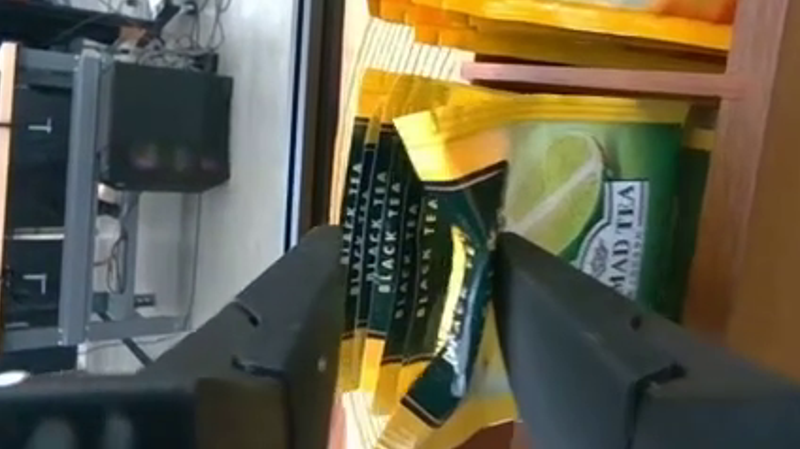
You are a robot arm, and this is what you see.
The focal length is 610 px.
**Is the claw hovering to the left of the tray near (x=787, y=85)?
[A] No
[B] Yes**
B

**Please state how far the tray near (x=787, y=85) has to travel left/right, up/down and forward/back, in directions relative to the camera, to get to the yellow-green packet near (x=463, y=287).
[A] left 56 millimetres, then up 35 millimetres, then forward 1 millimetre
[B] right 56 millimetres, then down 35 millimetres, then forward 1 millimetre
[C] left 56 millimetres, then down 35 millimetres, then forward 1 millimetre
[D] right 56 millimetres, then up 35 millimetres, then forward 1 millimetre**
C

